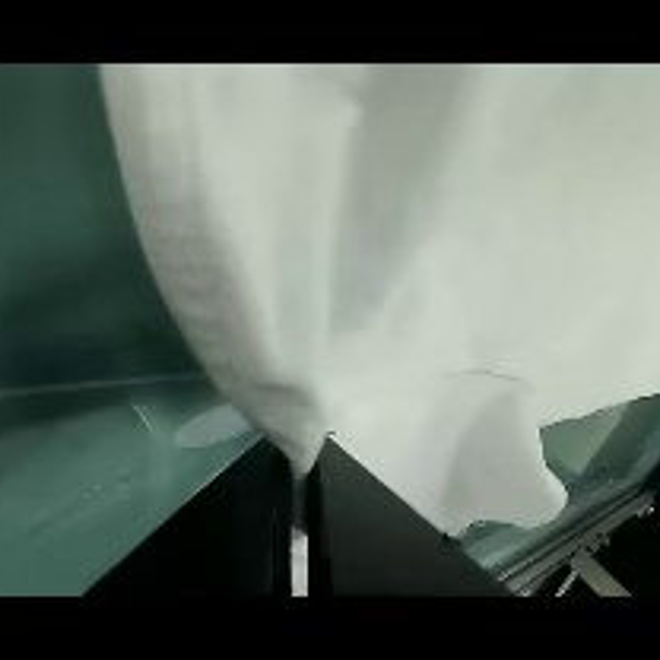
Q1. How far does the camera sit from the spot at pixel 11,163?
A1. 11.0 centimeters

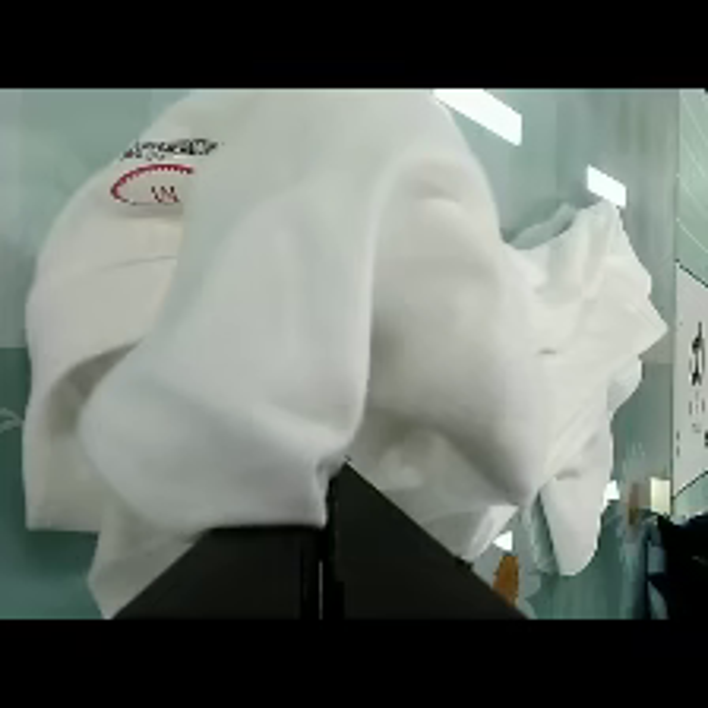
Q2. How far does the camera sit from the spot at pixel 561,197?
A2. 51.7 centimeters

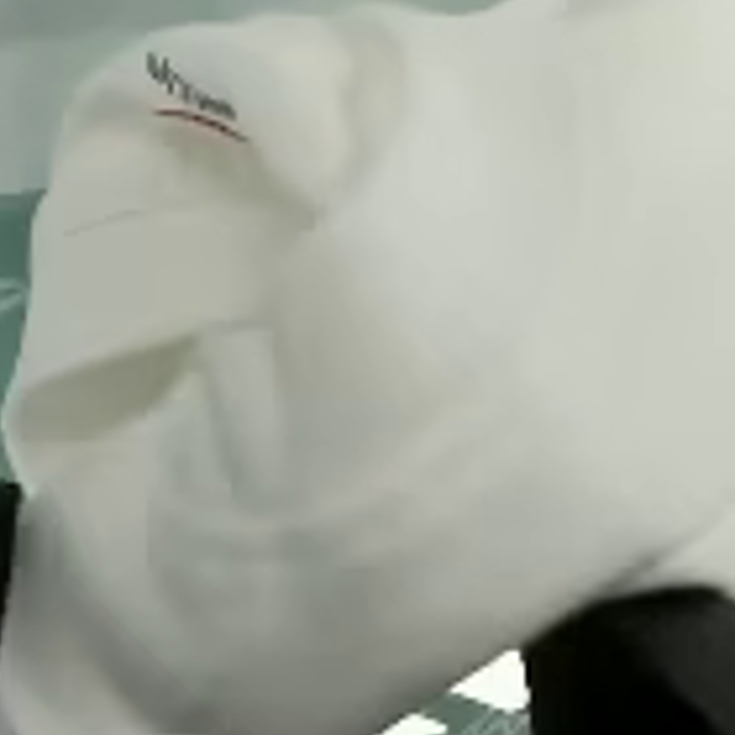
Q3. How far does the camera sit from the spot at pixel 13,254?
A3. 21.6 centimeters

